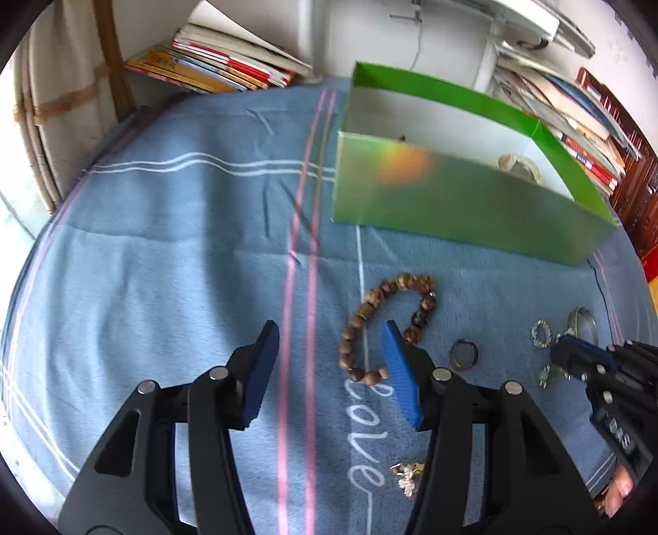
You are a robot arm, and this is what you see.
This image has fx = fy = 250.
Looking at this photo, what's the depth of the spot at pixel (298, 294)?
about 6.0 inches
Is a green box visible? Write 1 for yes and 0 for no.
1
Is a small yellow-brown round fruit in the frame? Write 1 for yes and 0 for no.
0
